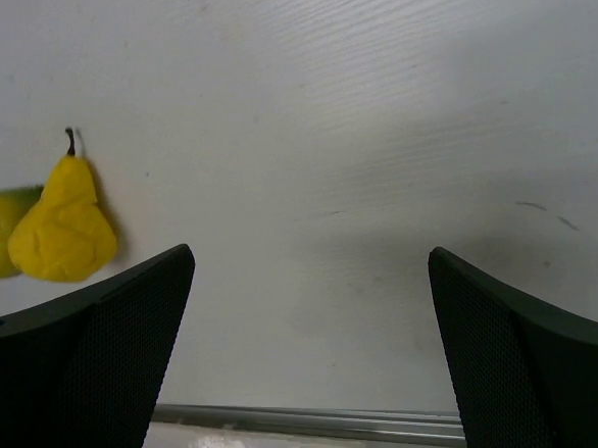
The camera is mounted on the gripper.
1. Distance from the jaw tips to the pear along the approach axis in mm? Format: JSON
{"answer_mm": 75}
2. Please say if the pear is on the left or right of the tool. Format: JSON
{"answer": "left"}
